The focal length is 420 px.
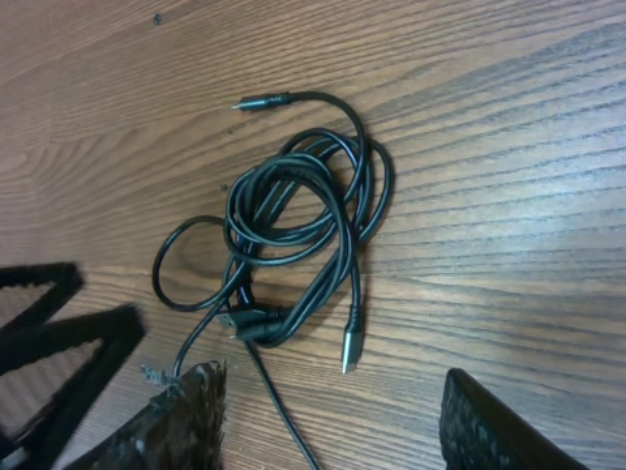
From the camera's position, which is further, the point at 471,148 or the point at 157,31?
the point at 157,31

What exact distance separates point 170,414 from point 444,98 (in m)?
0.211

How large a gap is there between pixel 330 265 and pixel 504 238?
9.7 centimetres

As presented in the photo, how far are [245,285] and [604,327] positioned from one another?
20.9 centimetres

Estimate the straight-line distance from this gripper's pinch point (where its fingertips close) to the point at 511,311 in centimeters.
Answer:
14.7

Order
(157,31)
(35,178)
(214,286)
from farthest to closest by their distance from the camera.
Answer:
(35,178) → (157,31) → (214,286)

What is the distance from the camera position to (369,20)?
0.252m

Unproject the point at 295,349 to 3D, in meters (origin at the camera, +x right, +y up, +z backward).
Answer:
(-0.011, -0.074, -0.277)

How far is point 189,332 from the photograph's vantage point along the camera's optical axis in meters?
0.330

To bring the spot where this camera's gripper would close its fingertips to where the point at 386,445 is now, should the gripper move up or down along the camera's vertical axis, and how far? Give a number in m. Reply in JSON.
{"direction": "down", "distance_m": 0.088}

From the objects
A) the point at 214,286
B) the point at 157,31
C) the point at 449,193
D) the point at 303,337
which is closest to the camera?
the point at 449,193

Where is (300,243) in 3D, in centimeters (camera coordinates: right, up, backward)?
(-0.8, -0.5, -27.1)

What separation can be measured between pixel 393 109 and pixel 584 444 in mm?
196

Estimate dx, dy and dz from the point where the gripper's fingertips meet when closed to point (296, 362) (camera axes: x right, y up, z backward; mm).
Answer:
(-16, -48, -182)

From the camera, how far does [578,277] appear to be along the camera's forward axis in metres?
0.191

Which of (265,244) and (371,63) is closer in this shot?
(371,63)

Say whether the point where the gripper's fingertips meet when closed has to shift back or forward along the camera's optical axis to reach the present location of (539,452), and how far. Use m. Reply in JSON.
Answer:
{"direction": "back", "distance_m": 0.037}

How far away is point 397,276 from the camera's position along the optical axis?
0.240 meters

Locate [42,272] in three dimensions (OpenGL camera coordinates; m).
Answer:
(-0.147, -0.020, -0.237)

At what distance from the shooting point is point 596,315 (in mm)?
187

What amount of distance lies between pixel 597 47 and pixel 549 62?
0.021 meters

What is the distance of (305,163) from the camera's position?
255 millimetres

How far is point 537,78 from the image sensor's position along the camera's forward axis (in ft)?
0.661

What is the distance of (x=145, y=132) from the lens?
1.186 ft

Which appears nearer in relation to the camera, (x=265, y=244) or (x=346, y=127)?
(x=346, y=127)

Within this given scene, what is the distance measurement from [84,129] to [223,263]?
217mm

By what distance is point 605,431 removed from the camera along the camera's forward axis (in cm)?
18.4
